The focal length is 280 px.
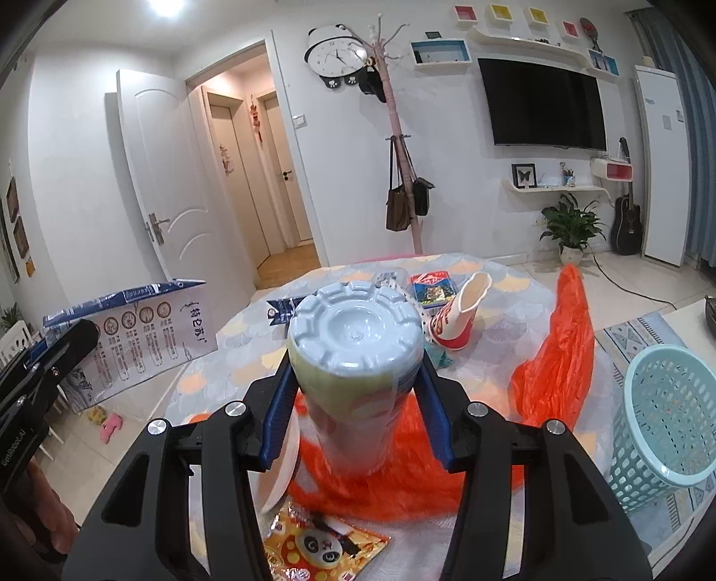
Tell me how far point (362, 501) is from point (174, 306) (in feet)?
0.65

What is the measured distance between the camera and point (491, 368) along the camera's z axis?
258mm

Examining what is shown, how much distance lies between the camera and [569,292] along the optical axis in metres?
0.19

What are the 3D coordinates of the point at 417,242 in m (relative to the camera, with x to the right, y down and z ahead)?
(0.366, -0.297, 1.660)

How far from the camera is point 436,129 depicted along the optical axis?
4.850ft

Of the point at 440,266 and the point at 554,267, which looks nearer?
the point at 440,266

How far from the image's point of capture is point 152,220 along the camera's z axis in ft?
3.97

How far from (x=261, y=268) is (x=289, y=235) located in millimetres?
606

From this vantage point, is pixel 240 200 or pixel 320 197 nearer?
pixel 320 197

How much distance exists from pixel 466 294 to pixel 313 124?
1729 mm

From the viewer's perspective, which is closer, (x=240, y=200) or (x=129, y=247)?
(x=129, y=247)

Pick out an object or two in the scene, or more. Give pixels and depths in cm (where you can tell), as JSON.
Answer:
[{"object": "carton", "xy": [129, 330], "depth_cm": 13.8}, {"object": "wall television", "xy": [541, 107], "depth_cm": 122.1}, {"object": "panda clock", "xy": [335, 53]}, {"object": "plastic bottle", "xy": [353, 357], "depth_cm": 7.7}, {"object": "white plate", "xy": [282, 469], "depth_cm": 19.9}, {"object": "orange plastic bag", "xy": [555, 357], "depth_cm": 17.8}]

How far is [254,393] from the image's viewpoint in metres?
0.08

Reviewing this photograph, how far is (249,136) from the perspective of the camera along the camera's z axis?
2683 millimetres

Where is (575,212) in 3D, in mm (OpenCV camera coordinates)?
(1537, -553, 1442)

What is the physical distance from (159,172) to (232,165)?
59.50 inches

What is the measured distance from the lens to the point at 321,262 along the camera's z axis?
6.655 feet

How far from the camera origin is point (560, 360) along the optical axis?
0.567ft
